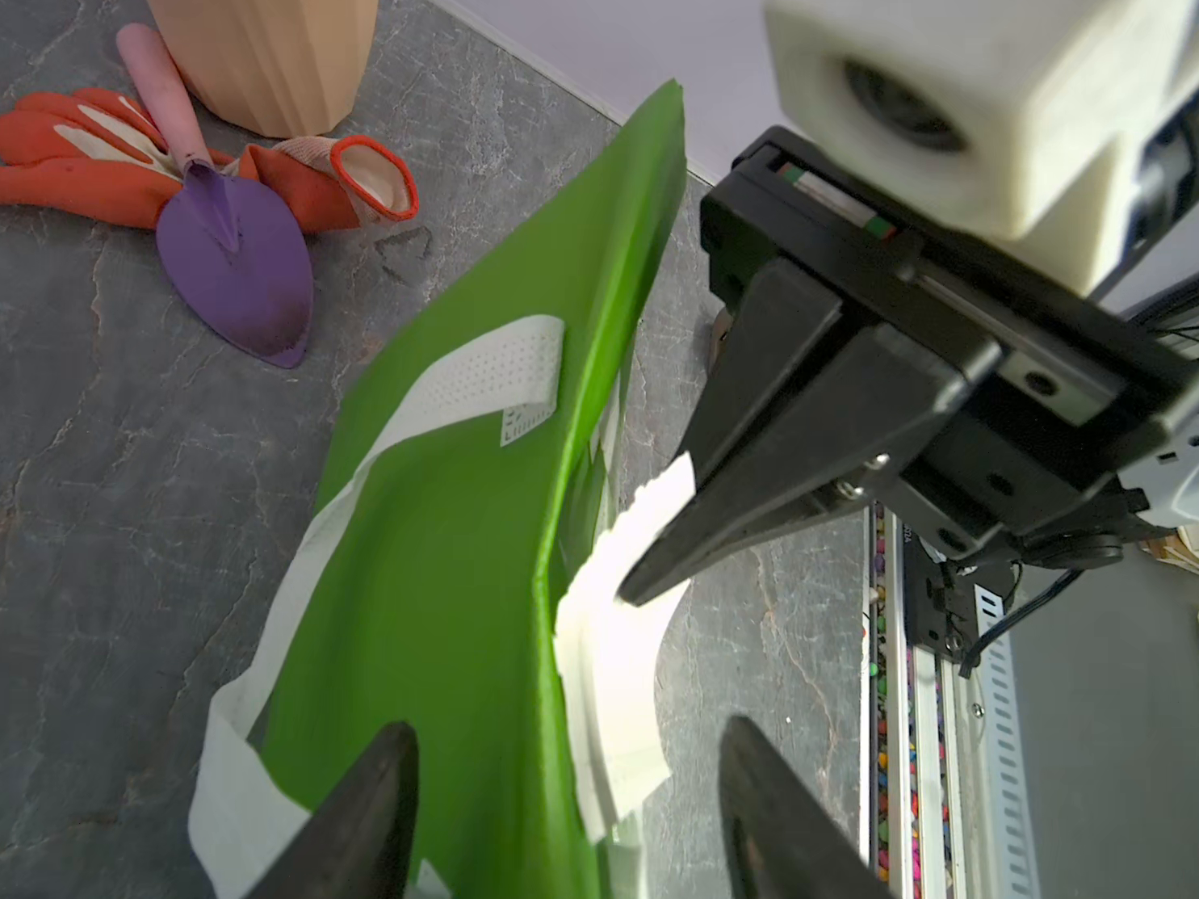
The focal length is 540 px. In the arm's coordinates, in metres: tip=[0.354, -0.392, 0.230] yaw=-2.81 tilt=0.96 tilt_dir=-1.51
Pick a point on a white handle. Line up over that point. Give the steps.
White handle: at (481, 375)
Where the gripper would land: (411, 729)
Offset right in the image: about -0.014 m (measured parallel to the ground, though from here the point appears right of the landing spot)
Offset up in the image: about 0.078 m
Image right, in the arm's axes = (cos(yaw), sin(yaw)) = (cos(-2.81), sin(-2.81)) = (-0.946, -0.326)
Image up, in the arm's axes = (-sin(yaw), cos(yaw)) = (0.326, -0.946)
Move = offset right * image right + offset up * image up = -0.014 * (-0.946, -0.326) + 0.078 * (0.326, -0.946) = (0.039, -0.069) m
New position = tip + move = (0.354, -0.392) + (0.039, -0.069) = (0.393, -0.461) m
Distance to move = sqrt(0.039^2 + (-0.069)^2) = 0.079 m
Lined up already (within 0.02 m)? 0.079 >= 0.02, so no
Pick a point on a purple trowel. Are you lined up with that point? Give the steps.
Purple trowel: at (233, 283)
Where the gripper would land: (411, 729)
Offset right in the image: about -0.121 m
Offset up in the image: about 0.205 m
Image right, in the arm's axes = (cos(yaw), sin(yaw)) = (cos(-2.81), sin(-2.81)) = (-0.946, -0.326)
Image up, in the arm's axes = (-sin(yaw), cos(yaw)) = (0.326, -0.946)
Move = offset right * image right + offset up * image up = -0.121 * (-0.946, -0.326) + 0.205 * (0.326, -0.946) = (0.181, -0.154) m
New position = tip + move = (0.354, -0.392) + (0.181, -0.154) = (0.535, -0.546) m
Distance to move = sqrt(0.181^2 + (-0.154)^2) = 0.238 m
Lined up (within 0.02 m)? 0.238 >= 0.02, so no
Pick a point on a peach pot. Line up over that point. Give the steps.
Peach pot: at (262, 42)
Where the gripper would land: (411, 729)
Offset right in the image: about -0.122 m
Offset up in the image: about 0.307 m
Image right, in the arm's axes = (cos(yaw), sin(yaw)) = (cos(-2.81), sin(-2.81)) = (-0.946, -0.326)
Image up, in the arm's axes = (-sin(yaw), cos(yaw)) = (0.326, -0.946)
Move = offset right * image right + offset up * image up = -0.122 * (-0.946, -0.326) + 0.307 * (0.326, -0.946) = (0.215, -0.251) m
New position = tip + move = (0.354, -0.392) + (0.215, -0.251) = (0.569, -0.643) m
Distance to move = sqrt(0.215^2 + (-0.251)^2) = 0.330 m
Lined up already (within 0.02 m)? 0.330 >= 0.02, so no
